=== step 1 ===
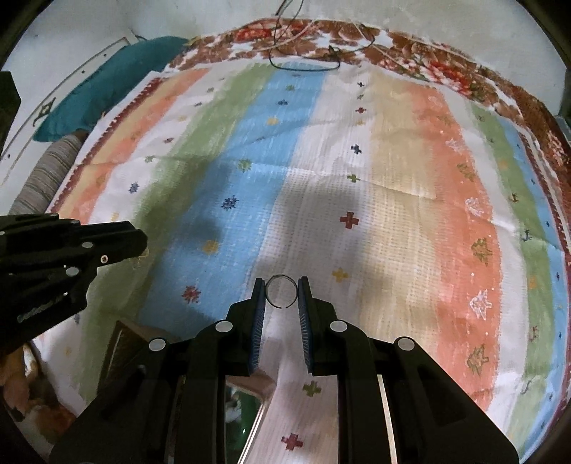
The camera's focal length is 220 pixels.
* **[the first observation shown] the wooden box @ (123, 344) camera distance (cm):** 13
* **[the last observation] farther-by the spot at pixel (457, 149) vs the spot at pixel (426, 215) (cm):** 5
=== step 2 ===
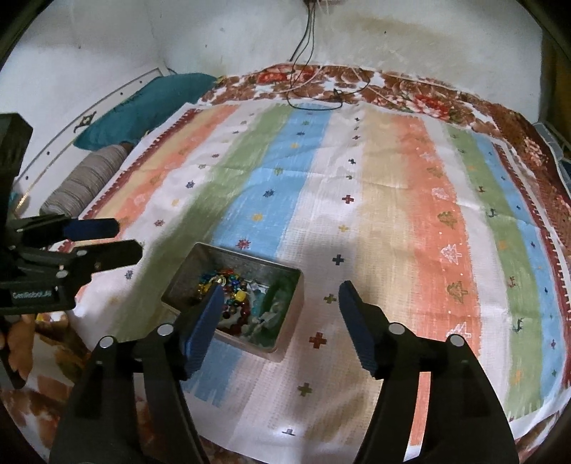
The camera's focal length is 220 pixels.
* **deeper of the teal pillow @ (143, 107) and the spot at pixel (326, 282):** teal pillow @ (143, 107)
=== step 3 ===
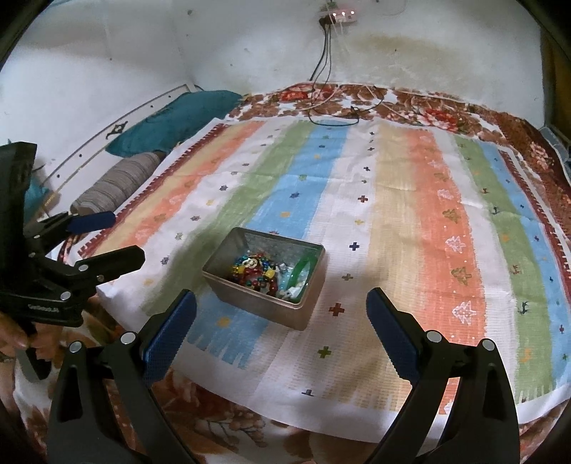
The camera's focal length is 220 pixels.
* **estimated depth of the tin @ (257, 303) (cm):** 25
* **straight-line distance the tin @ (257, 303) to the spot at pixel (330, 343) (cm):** 10
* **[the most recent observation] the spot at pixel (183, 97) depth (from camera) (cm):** 97
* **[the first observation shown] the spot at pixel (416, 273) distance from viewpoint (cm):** 20
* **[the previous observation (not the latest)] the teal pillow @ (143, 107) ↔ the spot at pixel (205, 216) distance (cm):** 70
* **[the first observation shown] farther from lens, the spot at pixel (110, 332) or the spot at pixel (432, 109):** spot at pixel (432, 109)
